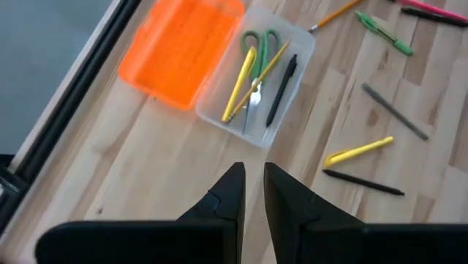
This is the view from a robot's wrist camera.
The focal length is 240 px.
1. How far to the side of the end effector does the bright orange lid near (186, 32) lie? Give it in mm.
left: 100 mm
2. How far to the side of the end effector does the black pen near (293, 61) lie? Give it in mm.
right: 92 mm
3. How far to the side of the end effector does the yellow marker near (346, 154) lie? Give it in mm.
right: 177 mm
